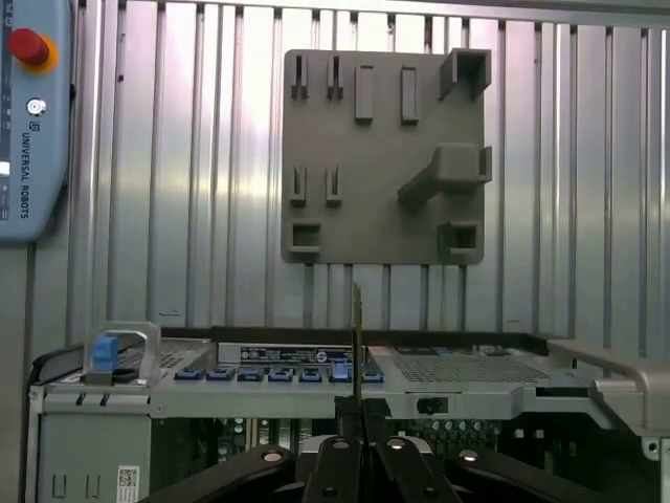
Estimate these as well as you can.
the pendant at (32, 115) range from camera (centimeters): 38.1
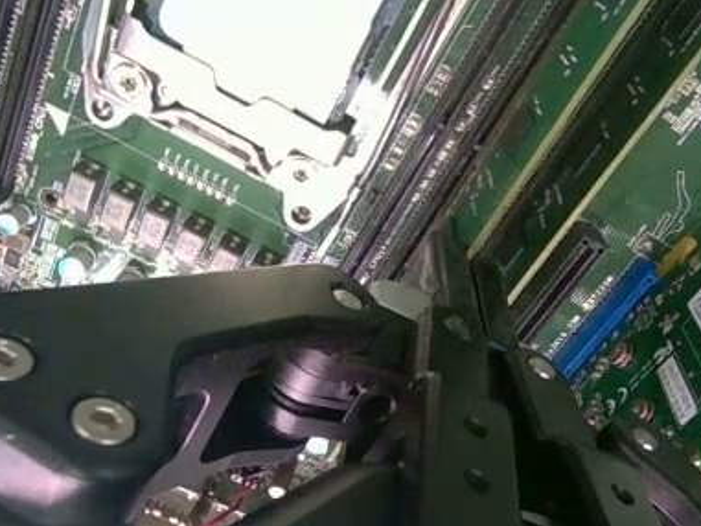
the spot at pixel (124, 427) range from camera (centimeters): 7.3
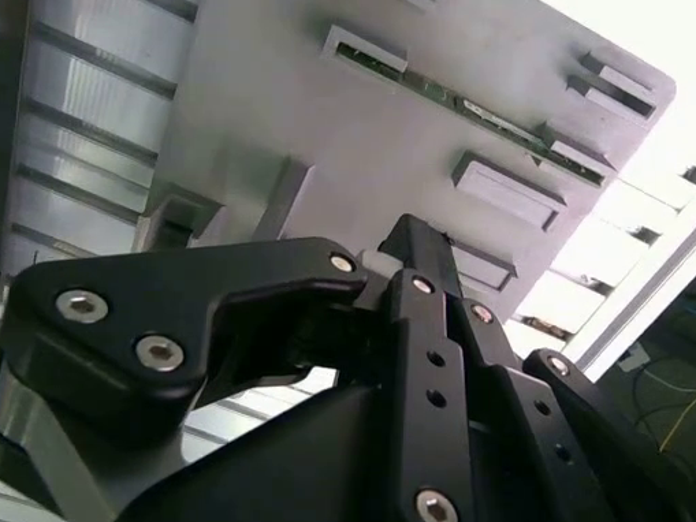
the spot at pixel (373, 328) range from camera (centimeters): 11.8
